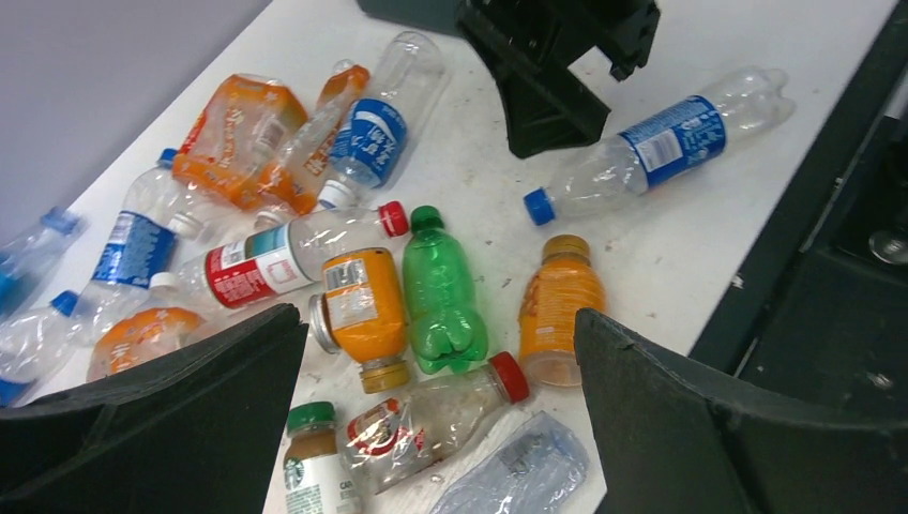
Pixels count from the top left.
Measure the width of the green bottle seen at (x=449, y=334) from the image. Report lengths in m.
Answer:
0.056 meters wide.
Which of the orange bottle seen at (x=565, y=289) and the red label seen at (x=238, y=284) is the camera farther from?
Answer:
The red label is the more distant one.
Out of the green bottle seen at (x=449, y=334) and the blue cap seen at (x=538, y=202), which one is the farther away?
Answer:
It would be the blue cap.
